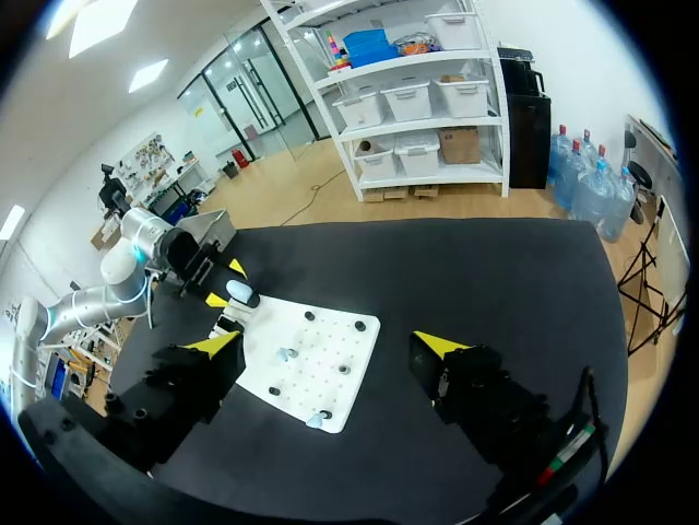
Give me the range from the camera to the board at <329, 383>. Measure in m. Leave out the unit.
0.25
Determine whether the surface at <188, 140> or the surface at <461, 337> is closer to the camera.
surface at <461, 337>
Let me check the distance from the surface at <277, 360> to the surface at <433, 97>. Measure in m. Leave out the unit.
1.72
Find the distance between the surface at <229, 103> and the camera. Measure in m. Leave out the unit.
3.40
